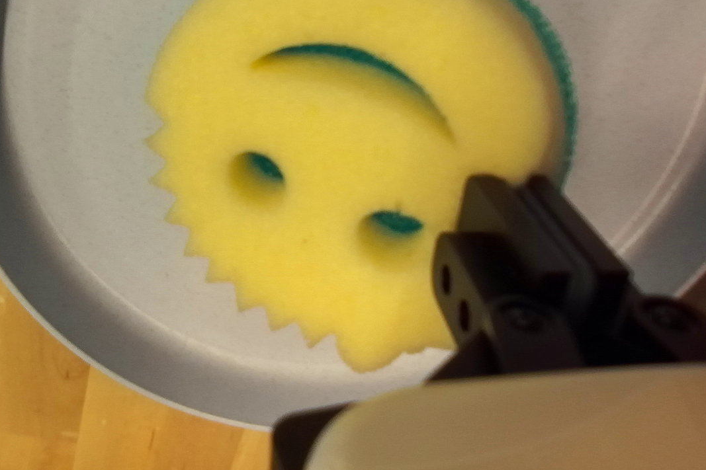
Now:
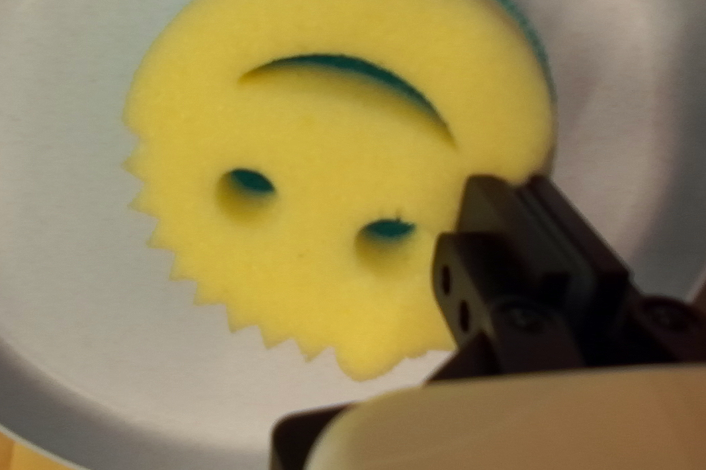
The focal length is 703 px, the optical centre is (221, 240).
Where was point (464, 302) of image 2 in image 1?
on the gripper
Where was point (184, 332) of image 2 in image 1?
hidden
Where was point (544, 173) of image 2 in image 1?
on the gripper
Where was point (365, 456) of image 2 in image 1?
on the gripper
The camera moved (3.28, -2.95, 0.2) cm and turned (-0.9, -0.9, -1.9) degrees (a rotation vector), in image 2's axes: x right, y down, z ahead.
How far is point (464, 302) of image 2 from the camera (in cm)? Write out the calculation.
Match in image 1: it moves with the camera, so can't triangulate
Estimated depth ≈ 13.1 cm
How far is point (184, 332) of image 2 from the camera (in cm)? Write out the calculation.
Match in image 1: hidden, so can't triangulate
Estimated depth ≈ 25.0 cm
